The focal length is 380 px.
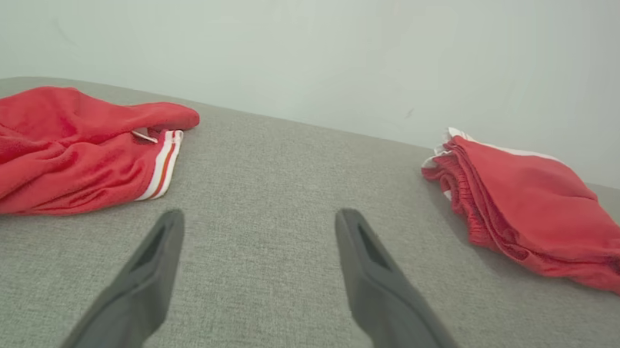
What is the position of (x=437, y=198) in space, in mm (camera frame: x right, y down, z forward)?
(123, 25, 384)

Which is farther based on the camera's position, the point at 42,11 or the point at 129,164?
the point at 42,11

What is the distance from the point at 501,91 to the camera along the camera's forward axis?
2.285 feet

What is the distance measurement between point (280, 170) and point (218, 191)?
0.072m

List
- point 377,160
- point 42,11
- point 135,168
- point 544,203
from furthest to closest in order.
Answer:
1. point 42,11
2. point 377,160
3. point 544,203
4. point 135,168

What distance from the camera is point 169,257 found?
8.7 cm

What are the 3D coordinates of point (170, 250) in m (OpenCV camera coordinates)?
(-0.035, 0.019, 0.089)

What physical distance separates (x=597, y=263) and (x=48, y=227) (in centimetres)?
40.4

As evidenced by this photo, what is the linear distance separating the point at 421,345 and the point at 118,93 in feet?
1.563

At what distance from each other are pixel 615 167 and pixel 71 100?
939 millimetres

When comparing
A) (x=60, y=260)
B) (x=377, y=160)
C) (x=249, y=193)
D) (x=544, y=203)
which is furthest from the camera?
(x=377, y=160)

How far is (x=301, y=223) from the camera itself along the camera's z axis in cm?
28.8

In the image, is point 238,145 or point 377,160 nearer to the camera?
point 238,145

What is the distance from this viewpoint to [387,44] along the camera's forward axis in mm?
636

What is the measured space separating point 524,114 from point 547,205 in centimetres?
44.0

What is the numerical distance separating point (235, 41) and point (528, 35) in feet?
1.537

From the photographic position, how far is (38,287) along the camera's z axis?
0.600 feet

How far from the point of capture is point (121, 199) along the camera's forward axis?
241mm

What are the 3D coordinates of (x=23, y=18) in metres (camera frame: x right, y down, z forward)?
(-0.452, -0.251, 0.541)

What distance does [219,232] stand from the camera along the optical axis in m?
0.256

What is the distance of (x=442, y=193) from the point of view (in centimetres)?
39.7

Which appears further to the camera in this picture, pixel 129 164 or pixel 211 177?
pixel 211 177

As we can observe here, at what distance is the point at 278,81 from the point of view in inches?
25.29
